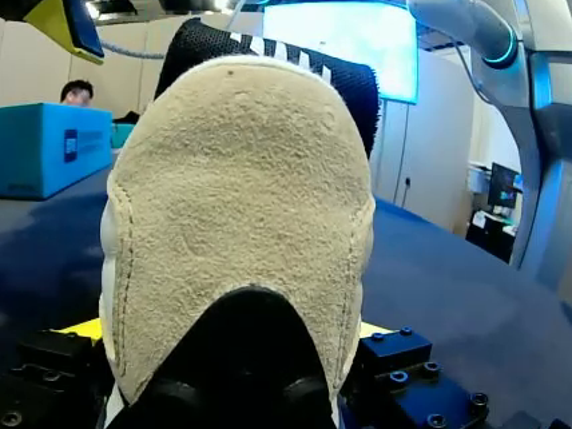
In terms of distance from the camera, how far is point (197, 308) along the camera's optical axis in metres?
0.061

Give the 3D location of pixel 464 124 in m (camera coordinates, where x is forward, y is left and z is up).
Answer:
(2.365, -1.871, 0.863)

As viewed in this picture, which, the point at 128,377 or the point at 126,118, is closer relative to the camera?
the point at 128,377

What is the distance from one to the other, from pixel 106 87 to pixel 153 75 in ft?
1.572

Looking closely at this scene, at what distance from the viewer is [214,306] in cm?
6.1

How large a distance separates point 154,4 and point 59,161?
5295 millimetres

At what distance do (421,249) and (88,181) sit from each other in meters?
0.555

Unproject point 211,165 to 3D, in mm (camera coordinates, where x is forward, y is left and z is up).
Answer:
(64, 17, 12)

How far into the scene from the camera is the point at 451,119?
7.682 ft

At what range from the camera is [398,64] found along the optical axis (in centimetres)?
143.6

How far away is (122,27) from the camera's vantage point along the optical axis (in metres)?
1.899

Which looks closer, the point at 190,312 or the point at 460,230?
the point at 190,312

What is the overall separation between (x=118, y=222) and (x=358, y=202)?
0.207 ft

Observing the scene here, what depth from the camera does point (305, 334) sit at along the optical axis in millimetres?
65

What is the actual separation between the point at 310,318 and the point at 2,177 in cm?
45.1

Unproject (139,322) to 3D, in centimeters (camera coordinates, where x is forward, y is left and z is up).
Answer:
(5.9, 3.4, -2.7)

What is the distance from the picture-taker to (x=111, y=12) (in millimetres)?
3538

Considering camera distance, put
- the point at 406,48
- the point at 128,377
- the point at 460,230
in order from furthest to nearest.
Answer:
the point at 460,230
the point at 406,48
the point at 128,377

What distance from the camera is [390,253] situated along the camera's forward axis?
0.310 m

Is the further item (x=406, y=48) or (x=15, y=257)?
(x=406, y=48)

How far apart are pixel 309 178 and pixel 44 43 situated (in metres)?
2.967

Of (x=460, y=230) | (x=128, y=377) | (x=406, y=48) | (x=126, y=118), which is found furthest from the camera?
(x=460, y=230)

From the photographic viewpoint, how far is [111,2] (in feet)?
11.146
